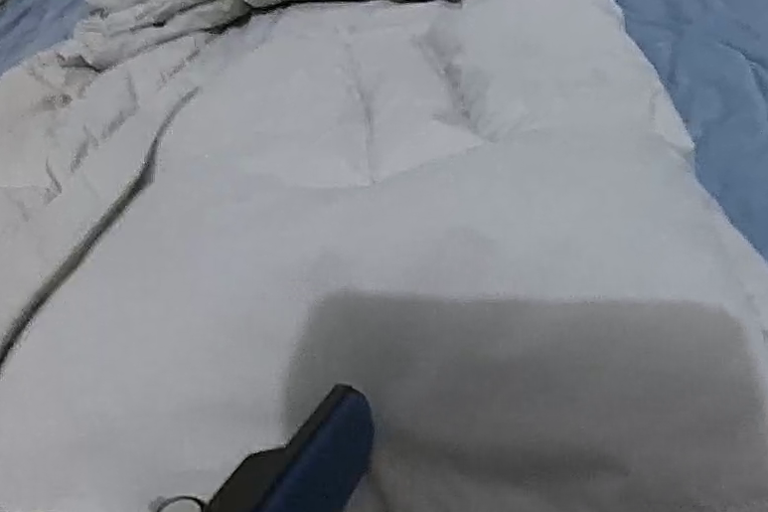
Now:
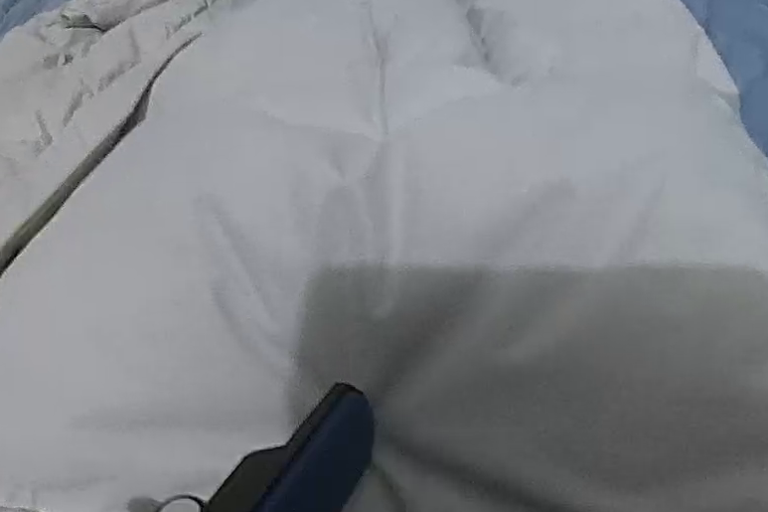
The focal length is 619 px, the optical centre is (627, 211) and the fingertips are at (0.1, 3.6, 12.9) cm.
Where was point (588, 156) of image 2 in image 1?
[556, 204]
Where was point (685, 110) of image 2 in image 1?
[642, 164]
